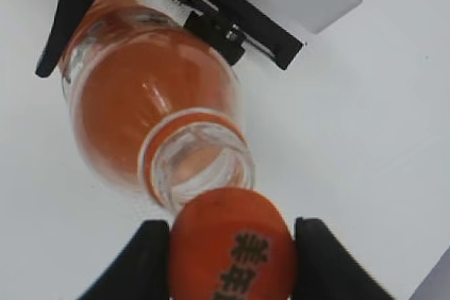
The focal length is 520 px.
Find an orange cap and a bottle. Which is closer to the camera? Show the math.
Orange cap: at (232, 247), depth ≈ 10.6 cm
Bottle: at (149, 93), depth ≈ 15.6 cm
Depths: 10.6 < 15.6
Closer: orange cap
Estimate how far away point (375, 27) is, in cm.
40.2
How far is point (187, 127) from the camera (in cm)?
13.8
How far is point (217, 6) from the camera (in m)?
0.26
